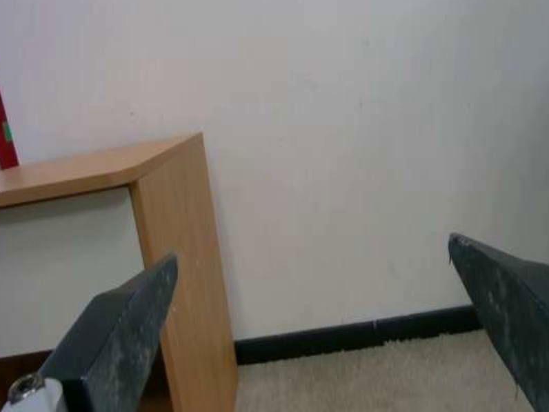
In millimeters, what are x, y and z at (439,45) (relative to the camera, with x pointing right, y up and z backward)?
(340, 248, -686)

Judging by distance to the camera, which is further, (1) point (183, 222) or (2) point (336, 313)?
(2) point (336, 313)

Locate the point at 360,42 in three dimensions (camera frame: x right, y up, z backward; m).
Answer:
(0.176, 0.251, -0.692)

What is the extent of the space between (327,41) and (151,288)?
0.665 m

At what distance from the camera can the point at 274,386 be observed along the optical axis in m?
0.769

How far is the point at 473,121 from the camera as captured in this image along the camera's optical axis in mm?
713

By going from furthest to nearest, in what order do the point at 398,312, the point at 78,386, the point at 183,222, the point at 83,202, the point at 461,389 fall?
the point at 398,312 > the point at 461,389 > the point at 183,222 > the point at 83,202 > the point at 78,386

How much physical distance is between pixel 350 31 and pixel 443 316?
548 millimetres

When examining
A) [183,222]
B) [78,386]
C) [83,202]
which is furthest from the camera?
[183,222]

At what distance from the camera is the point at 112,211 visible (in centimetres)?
41.0

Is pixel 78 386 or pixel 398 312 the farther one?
pixel 398 312

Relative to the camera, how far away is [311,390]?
29.20 inches

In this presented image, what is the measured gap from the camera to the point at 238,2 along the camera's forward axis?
2.252 ft

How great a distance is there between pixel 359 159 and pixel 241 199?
269 mm

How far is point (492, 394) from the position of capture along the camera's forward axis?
65.1cm

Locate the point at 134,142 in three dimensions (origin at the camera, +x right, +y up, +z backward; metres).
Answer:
(-0.301, 0.103, -0.749)

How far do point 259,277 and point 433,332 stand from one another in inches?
17.36

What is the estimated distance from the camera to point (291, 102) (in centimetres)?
71.9

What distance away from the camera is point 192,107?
2.387 feet

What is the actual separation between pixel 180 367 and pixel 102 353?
1.381 ft

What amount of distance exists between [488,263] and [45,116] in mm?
861

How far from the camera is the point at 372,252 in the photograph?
30.63 inches
